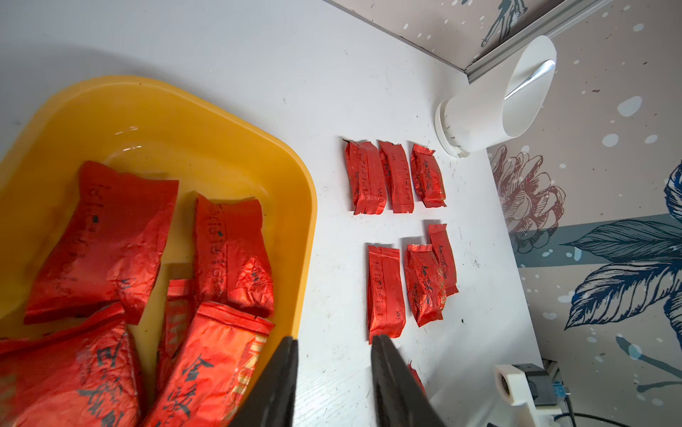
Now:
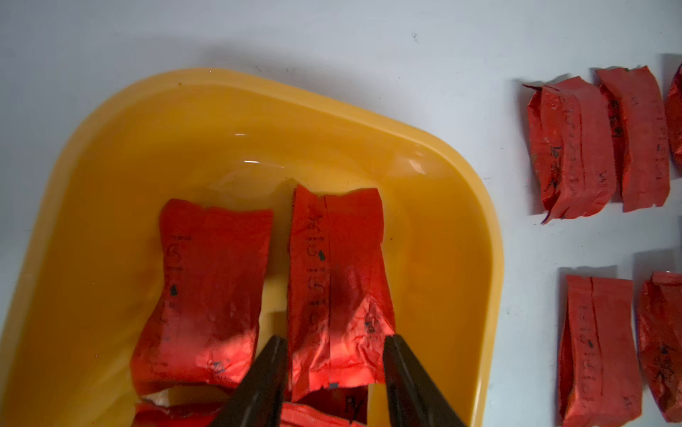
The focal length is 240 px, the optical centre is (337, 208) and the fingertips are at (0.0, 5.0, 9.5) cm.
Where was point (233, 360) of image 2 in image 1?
[139, 281]
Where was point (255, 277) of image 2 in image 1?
[162, 222]
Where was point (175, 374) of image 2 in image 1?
[81, 291]
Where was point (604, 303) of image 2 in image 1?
[386, 260]
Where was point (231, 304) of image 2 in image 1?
[141, 236]
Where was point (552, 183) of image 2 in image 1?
[356, 191]
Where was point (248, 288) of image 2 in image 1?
[155, 229]
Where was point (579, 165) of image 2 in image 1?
[367, 182]
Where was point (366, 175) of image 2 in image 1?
[246, 174]
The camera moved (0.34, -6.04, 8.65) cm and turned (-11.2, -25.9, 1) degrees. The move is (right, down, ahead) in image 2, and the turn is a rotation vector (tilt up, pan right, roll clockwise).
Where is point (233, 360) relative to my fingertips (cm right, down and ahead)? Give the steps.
Match in image 1: (139, 281)
Lens distortion: small
Without the rotation = (139, 281) rotated by (11.2, 25.9, -1) degrees = (283, 224)
Disparity in y = 224 - 360 = -136 px
Pixels from centre = 224 - 208 = 16 px
Depth = (focal length · move down - pixels from centre · move ahead) / disparity = (240 · (-6.04) - 16 · 8.65) / (-136) = (-1449.6 - 138.4) / (-136) = -1588 / (-136) = 11.7 cm
Right of the camera ≈ -5.1 cm
Down from the camera ≈ 7.0 cm
Offset = (right, down, depth) - fingertips = (-5.1, 7.0, 11.7) - (0.0, 5.0, 9.5) = (-5.1, 2.0, 2.2) cm
Would the fingertips close on that exact spot? no
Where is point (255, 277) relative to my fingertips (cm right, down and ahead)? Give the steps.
Match in image 1: (162, 222)
Lens distortion: small
Without the rotation = (162, 222) rotated by (11.2, 25.9, -1) degrees = (293, 178)
Disparity in y = 178 - 277 = -99 px
Pixels from centre = 178 - 208 = -30 px
Depth = (focal length · move down - pixels from centre · move ahead) / disparity = (240 · (-6.04) - (-30) · 8.65) / (-99) = (-1449.6 - (-259.5)) / (-99) = -1190.1 / (-99) = 12.0 cm
Right of the camera ≈ -4.1 cm
Down from the camera ≈ 3.2 cm
Offset = (right, down, depth) - fingertips = (-4.1, 3.2, 12.0) - (0.0, 5.0, 9.5) = (-4.1, -1.8, 2.5) cm
Would the fingertips close on that exact spot? no
